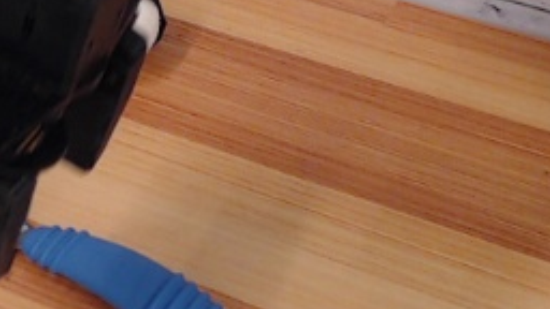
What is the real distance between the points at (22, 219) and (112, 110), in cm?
5.6
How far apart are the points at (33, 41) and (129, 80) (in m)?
0.064
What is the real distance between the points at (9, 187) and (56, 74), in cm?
3.2
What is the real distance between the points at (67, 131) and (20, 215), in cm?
6.6
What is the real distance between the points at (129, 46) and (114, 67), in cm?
0.8
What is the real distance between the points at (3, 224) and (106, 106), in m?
0.067
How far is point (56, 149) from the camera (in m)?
0.413
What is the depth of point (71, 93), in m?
0.340
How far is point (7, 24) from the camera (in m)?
0.333
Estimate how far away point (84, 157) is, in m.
0.410
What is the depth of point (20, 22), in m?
0.330
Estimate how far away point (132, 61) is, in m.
0.380
